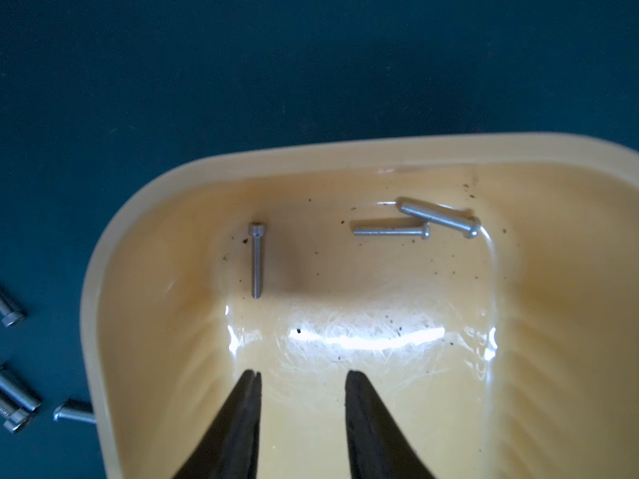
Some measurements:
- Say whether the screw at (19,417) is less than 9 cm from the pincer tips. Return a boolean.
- false
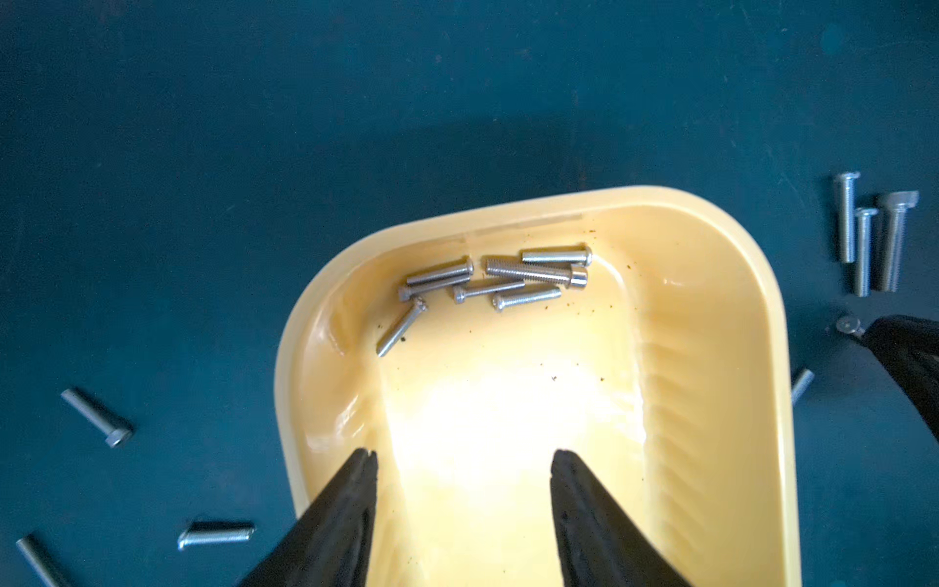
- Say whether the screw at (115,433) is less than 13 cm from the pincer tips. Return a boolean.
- false
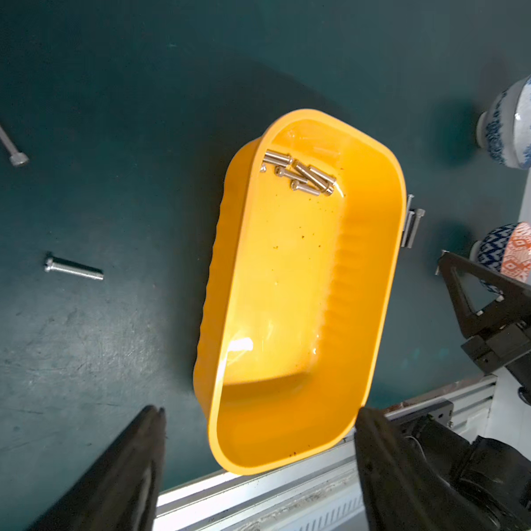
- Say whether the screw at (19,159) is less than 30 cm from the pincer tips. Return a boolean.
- true
